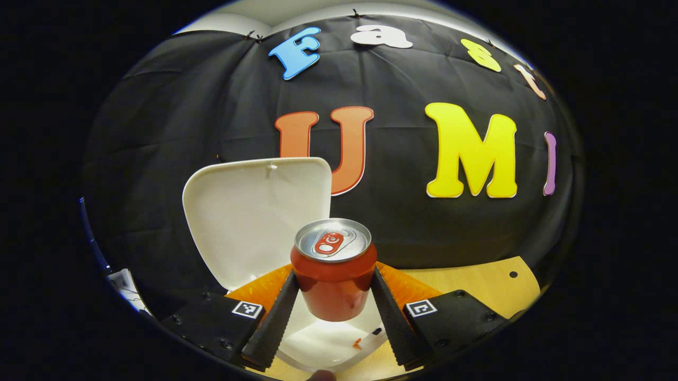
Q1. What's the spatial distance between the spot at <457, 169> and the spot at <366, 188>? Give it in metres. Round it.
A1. They're about 0.26 m apart.

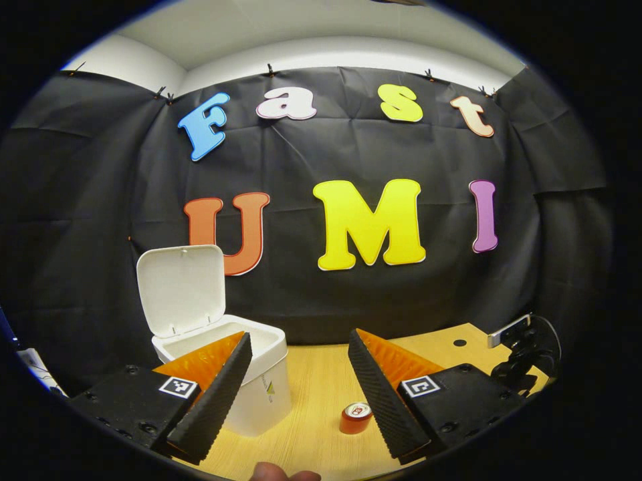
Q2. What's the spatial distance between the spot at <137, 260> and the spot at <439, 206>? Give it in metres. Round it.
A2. They're about 1.11 m apart.

